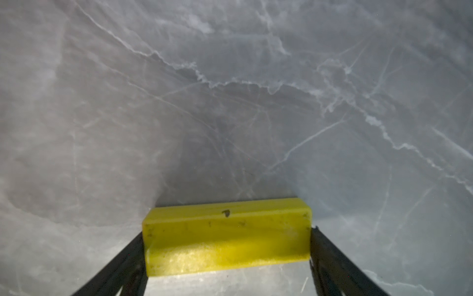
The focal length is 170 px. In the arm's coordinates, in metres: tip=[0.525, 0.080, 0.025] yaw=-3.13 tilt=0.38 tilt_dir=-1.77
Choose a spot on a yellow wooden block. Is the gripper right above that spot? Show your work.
Yellow wooden block: pixel (227, 236)
Going straight down, the gripper lands at: (232, 239)
Error right in the image ≈ -0.004 m
Error up in the image ≈ 0.008 m
Image right, in the arm's axes = (cos(yaw), sin(yaw)) = (cos(-3.13), sin(-3.13)) = (-1.000, -0.012)
Image up, in the arm's axes = (-sin(yaw), cos(yaw)) = (0.012, -1.000)
Move = error right * image right + error up * image up = -0.004 * (-1.000, -0.012) + 0.008 * (0.012, -1.000) = (0.004, -0.008) m
New position = tip + move = (0.525, 0.080) + (0.004, -0.008) = (0.529, 0.072) m
Length of the move = sqrt(0.004^2 + (-0.008)^2) = 0.009 m
Lined up (within 0.02 m)? 0.009 < 0.02, so yes
